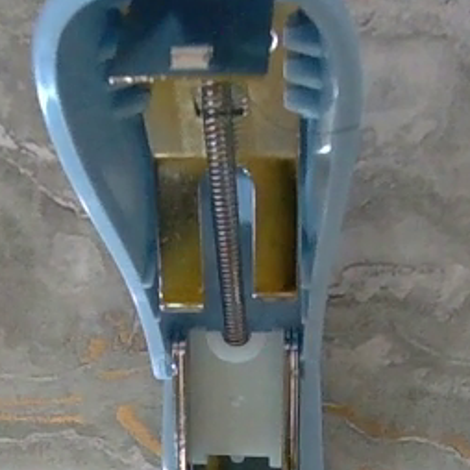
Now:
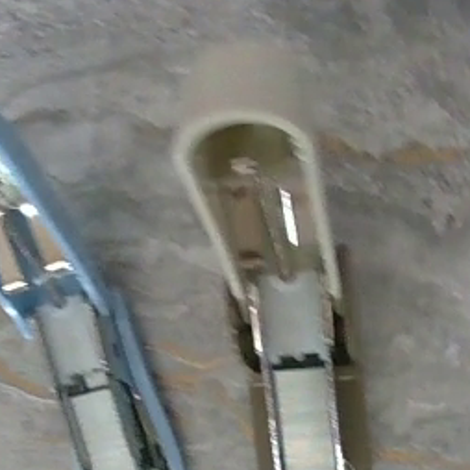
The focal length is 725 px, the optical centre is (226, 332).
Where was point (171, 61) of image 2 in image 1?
out of view
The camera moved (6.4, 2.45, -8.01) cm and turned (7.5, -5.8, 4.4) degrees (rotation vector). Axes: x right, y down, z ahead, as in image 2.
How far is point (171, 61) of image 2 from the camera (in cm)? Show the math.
In image 1: out of view, so can't triangulate
Estimated depth ≈ 17.8 cm
